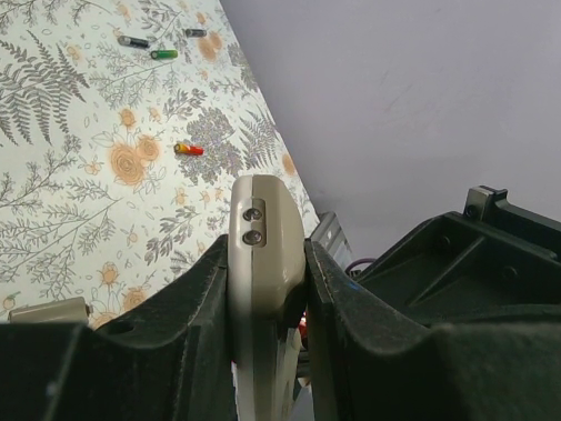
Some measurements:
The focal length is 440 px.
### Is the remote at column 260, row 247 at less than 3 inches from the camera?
no

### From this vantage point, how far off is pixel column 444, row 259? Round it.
8 inches

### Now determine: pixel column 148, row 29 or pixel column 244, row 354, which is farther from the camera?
pixel column 148, row 29

